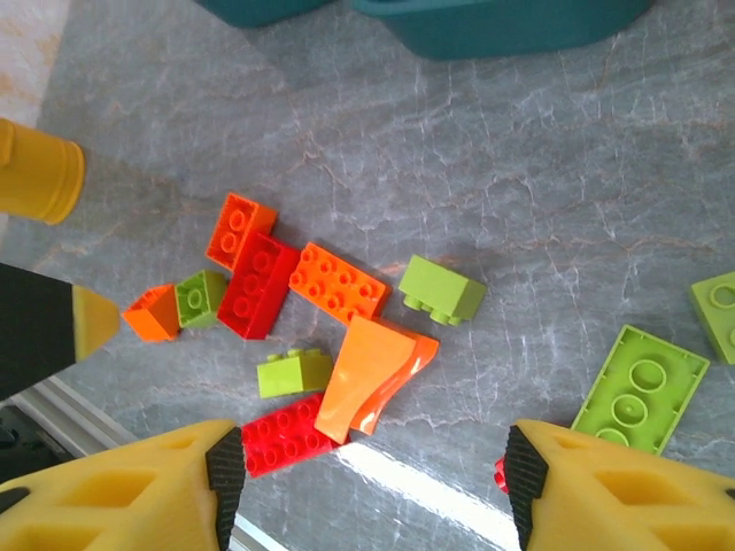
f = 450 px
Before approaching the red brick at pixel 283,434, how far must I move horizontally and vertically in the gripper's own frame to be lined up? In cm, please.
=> 5.2 cm left and 12.5 cm down
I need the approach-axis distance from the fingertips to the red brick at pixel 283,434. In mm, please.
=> around 122 mm
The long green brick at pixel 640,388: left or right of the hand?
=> right
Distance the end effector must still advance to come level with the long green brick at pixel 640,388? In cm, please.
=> around 7.3 cm
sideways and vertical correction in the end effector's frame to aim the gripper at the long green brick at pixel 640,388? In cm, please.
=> 10.8 cm right and 4.9 cm down
